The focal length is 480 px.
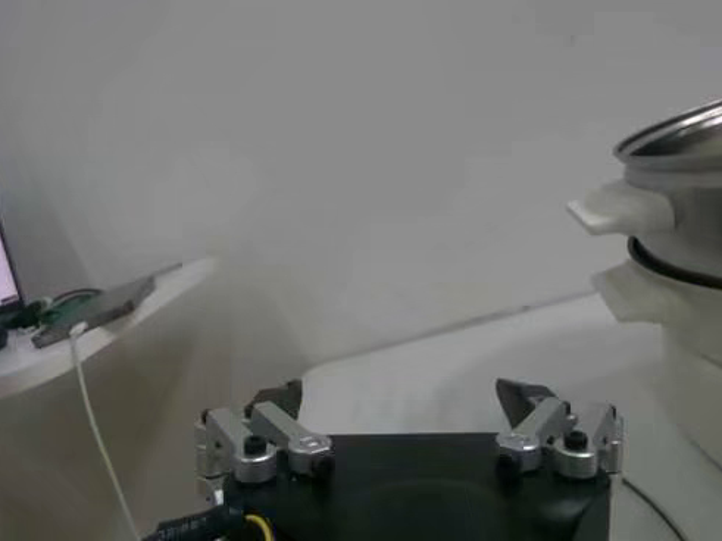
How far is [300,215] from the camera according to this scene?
68.6cm

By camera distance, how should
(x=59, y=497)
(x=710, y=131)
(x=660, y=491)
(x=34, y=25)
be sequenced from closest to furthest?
(x=660, y=491) → (x=710, y=131) → (x=34, y=25) → (x=59, y=497)

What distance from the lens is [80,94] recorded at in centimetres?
69.1

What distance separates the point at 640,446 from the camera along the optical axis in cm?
36.5

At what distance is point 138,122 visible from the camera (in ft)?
2.255

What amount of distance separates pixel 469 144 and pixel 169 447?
0.703 m

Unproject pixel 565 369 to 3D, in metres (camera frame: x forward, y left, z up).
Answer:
(0.501, -0.215, -0.104)

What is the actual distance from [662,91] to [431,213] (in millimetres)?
313

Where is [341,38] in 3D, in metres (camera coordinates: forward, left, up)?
(0.611, 0.024, 0.292)

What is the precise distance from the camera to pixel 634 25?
21.75 inches

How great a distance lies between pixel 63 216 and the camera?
0.748m

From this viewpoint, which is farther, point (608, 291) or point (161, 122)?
point (161, 122)

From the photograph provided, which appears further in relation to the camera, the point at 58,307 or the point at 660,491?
the point at 58,307

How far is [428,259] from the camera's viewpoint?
67.5cm

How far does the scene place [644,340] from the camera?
50.1 cm

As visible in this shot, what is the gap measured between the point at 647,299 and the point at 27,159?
2.715 feet

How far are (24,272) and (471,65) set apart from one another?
2.463 feet

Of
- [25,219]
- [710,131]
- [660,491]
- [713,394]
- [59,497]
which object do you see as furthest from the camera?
[59,497]

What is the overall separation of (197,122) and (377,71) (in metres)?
0.257

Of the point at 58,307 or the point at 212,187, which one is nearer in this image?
the point at 58,307

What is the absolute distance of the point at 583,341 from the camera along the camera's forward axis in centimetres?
54.1

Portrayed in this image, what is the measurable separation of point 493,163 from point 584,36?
0.586 ft

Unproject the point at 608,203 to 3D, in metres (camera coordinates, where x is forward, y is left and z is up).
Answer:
(0.301, -0.157, 0.042)
